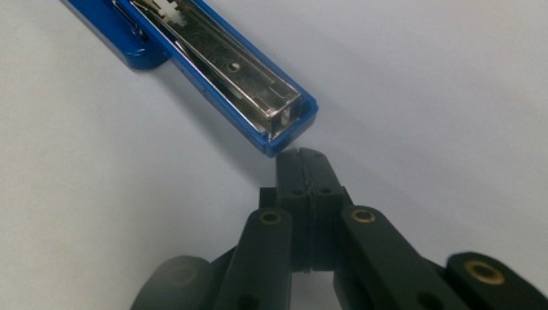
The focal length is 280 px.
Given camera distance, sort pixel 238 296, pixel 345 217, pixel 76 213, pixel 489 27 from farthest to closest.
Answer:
pixel 489 27
pixel 76 213
pixel 345 217
pixel 238 296

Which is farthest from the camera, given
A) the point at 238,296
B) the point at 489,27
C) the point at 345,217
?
the point at 489,27

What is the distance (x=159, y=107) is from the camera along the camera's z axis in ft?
0.432

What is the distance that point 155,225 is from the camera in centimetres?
11.2

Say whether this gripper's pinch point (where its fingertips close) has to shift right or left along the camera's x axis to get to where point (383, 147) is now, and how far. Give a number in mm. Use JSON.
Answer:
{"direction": "right", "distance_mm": 40}

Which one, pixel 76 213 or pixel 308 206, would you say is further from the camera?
pixel 76 213

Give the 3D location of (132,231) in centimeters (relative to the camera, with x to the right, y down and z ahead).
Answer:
(-5.6, 3.1, 11.2)

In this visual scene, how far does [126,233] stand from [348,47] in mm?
136

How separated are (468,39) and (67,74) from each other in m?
0.208

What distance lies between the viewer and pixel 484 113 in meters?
0.133

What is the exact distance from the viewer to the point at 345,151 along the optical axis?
12.5 cm

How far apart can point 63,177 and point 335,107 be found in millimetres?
124

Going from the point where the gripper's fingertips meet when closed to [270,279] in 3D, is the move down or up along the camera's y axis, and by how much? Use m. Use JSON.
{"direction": "down", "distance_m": 0.016}

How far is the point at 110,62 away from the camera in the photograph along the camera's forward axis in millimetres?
141

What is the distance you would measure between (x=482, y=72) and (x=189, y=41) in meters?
0.143

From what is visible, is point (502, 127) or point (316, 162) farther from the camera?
point (502, 127)

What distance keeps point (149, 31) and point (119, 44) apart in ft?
0.100

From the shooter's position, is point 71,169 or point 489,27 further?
point 489,27

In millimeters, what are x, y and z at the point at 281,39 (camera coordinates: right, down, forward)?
(4, -61, 147)

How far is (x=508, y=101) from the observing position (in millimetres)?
136

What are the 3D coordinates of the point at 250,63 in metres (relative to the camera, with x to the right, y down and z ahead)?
(-0.008, -0.032, 0.099)

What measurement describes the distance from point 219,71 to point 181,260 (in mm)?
65

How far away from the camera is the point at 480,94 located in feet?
0.450

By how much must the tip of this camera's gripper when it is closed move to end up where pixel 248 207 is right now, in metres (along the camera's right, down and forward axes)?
(-0.019, 0.015, 0.003)

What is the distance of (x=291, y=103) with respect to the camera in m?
0.092

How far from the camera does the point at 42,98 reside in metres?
0.133

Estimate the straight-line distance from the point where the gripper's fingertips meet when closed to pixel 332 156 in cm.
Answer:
2.2
